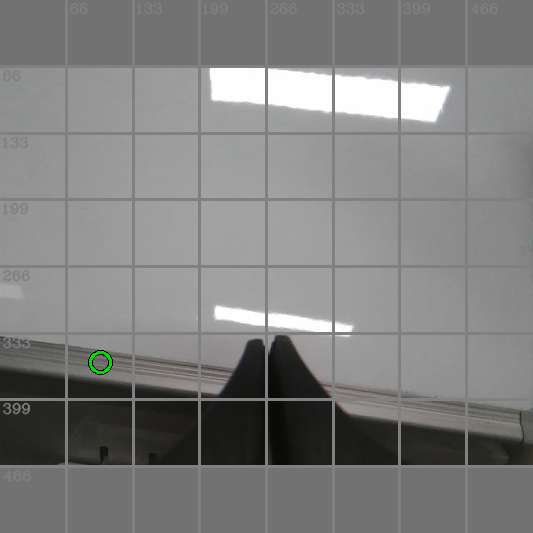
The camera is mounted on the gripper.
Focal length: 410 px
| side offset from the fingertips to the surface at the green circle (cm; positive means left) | +10.5 |
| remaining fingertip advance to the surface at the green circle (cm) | 12.1 |
